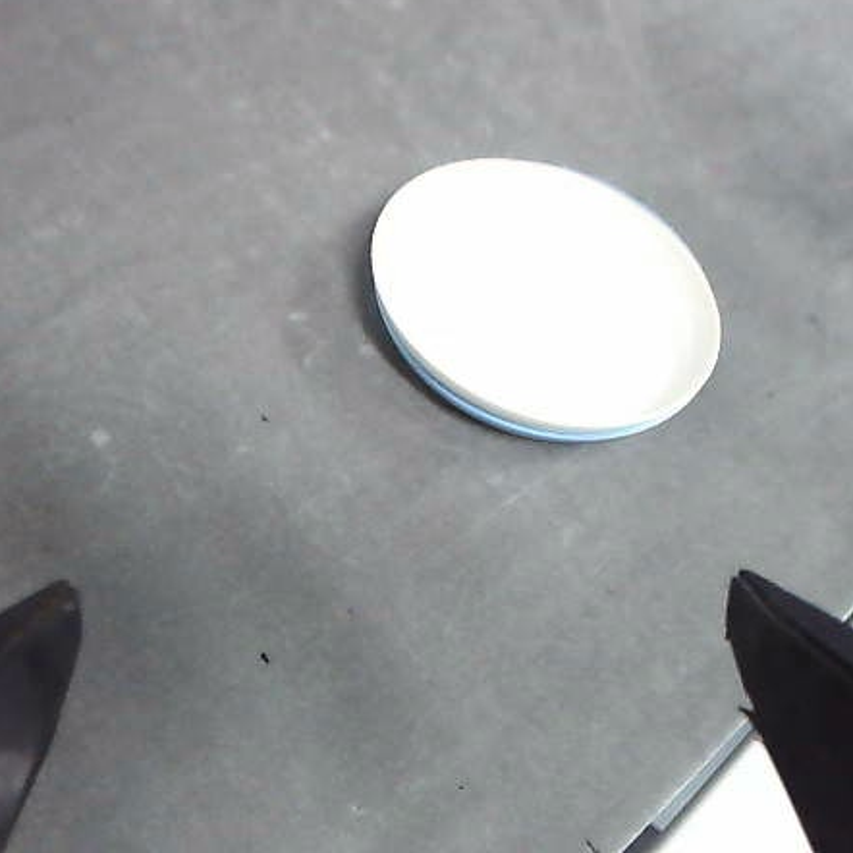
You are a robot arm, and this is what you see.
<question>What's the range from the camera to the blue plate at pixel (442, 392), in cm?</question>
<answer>46.0 cm.</answer>
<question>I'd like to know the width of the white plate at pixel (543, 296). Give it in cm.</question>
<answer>roughly 20.0 cm</answer>
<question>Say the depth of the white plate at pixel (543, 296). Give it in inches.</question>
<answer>Estimated at 20.4 in.</answer>
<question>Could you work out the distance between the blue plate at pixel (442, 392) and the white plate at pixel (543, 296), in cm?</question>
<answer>I'd say 10.2 cm.</answer>
